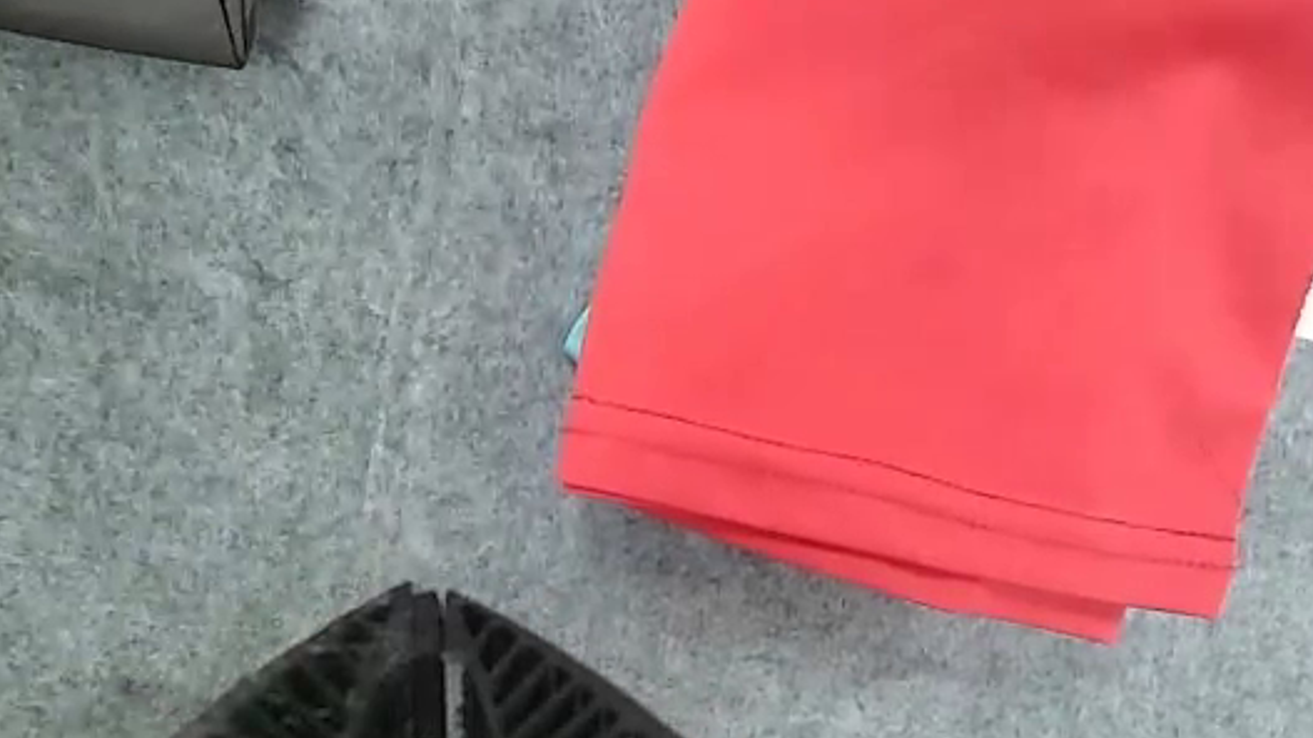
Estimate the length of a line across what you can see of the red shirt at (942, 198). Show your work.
Physical span ≈ 14.5 cm
Edges: (644, 116), (1305, 298)
Apparent span = √((1305 − 644)² + (298 − 116)²) = 686 px
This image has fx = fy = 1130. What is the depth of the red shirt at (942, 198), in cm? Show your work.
Distance = focal length × physical span / apparent span = 1130 × 14.5 / 686 = 23.9 cm
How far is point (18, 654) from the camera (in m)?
0.251
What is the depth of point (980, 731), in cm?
33.6
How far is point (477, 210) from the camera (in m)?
0.270
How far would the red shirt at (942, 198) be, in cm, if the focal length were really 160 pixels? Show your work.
Distance = focal length × physical span / apparent span = 160 × 14.5 / 686 = 3.4 cm
